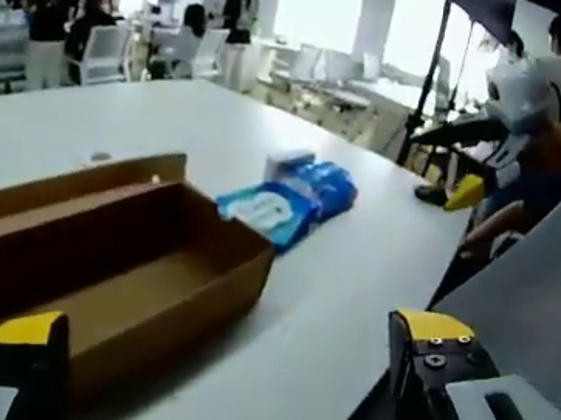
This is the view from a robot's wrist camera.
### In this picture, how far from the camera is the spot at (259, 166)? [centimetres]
69.5 cm or so.

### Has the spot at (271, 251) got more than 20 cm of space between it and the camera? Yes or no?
Yes.

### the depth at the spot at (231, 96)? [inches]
Estimated at 44.8 in.

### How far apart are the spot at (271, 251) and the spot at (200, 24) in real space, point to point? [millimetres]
About 3185 mm, straight-line.

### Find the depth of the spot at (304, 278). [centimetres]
Estimated at 43.5 cm.

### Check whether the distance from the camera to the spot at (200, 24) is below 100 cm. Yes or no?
No.

